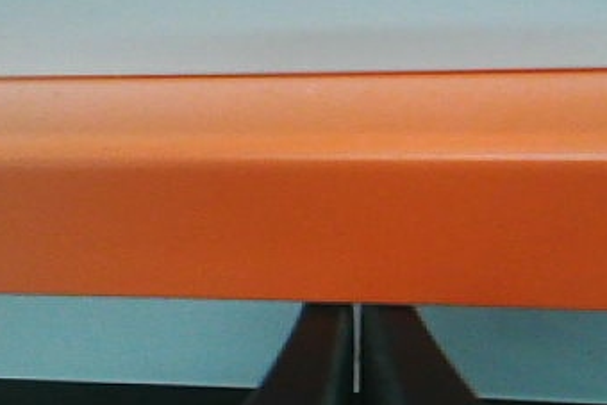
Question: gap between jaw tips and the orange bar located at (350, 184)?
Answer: about 0.027 m

